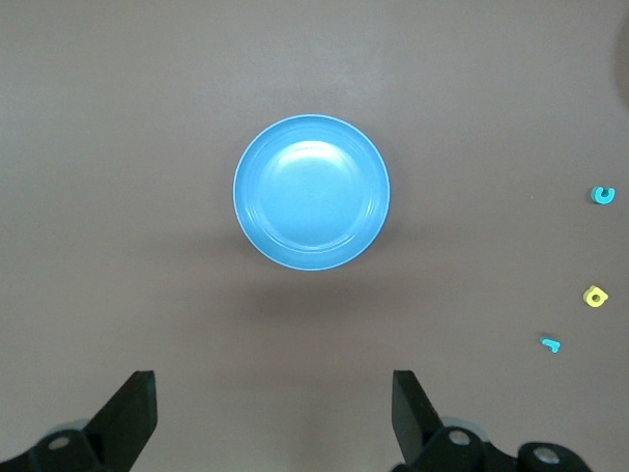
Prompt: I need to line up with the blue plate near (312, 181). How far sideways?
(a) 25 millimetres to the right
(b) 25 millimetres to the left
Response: (a)

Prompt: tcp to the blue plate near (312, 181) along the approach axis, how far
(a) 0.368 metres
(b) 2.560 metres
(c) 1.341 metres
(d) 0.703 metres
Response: (a)

